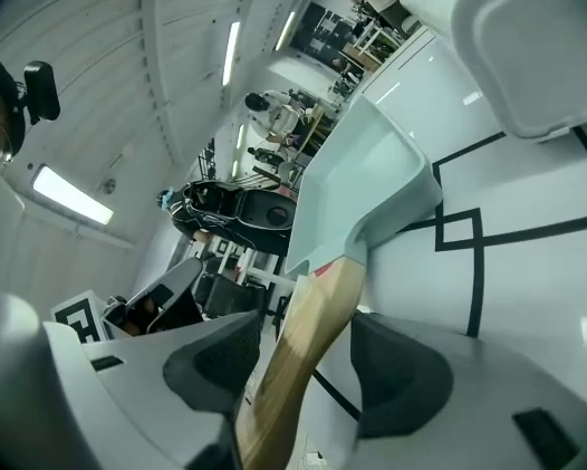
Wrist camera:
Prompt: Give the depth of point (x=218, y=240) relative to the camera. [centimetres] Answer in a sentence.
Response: From the lens, point (x=218, y=240) is about 293.5 centimetres away.

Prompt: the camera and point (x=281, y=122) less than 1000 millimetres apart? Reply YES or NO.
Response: NO.

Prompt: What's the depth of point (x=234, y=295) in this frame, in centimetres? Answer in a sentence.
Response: Point (x=234, y=295) is at a depth of 205.7 centimetres.

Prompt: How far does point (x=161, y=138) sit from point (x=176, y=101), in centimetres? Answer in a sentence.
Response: A string stretched from point (x=176, y=101) to point (x=161, y=138) would measure 71.2 centimetres.

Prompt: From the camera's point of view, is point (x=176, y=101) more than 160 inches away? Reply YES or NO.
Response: NO.

